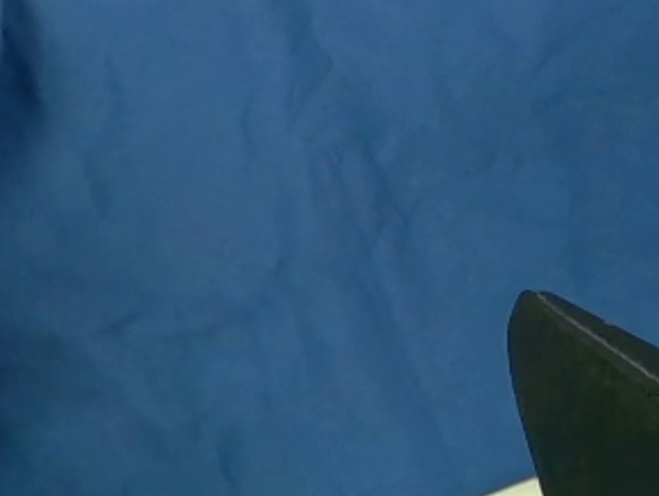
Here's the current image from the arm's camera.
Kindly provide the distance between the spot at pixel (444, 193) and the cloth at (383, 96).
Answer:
60 mm
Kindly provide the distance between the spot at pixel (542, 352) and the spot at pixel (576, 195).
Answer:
308 mm
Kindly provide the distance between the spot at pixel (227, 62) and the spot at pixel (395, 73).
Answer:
92 mm
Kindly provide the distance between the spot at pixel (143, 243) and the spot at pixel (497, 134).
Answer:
190 mm
